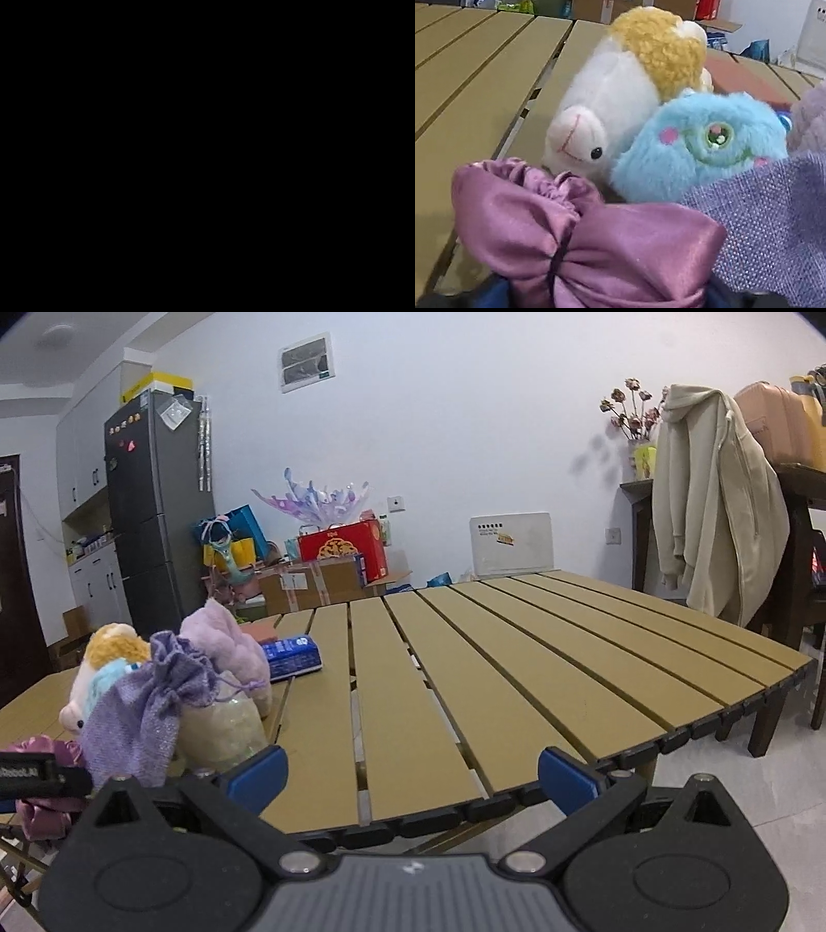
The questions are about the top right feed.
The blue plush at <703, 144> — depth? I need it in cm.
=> 18.3 cm
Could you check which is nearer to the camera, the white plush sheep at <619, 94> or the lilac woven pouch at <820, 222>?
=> the lilac woven pouch
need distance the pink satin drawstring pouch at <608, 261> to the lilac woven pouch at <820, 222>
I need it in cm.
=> 10.1 cm
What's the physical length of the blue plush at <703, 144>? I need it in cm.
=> 8.6 cm
